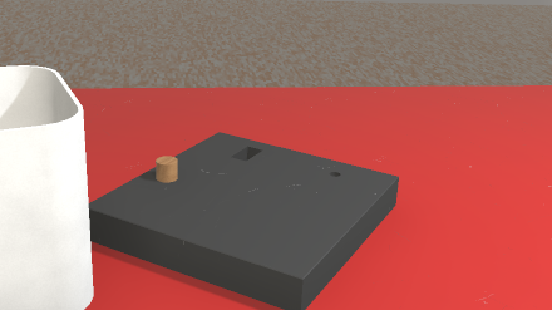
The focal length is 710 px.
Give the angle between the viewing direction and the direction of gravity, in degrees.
67 deg.
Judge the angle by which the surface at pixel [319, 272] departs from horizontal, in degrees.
89 deg.
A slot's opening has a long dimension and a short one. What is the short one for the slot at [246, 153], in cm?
1.3 centimetres.
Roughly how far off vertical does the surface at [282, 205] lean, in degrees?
90 deg.
